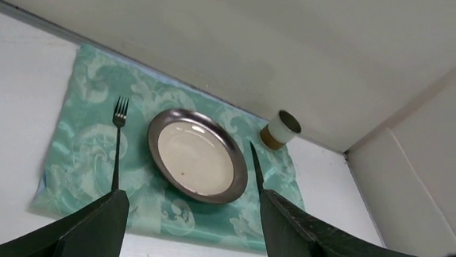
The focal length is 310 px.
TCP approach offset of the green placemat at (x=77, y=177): 7.3 in
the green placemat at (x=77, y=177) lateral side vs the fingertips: left
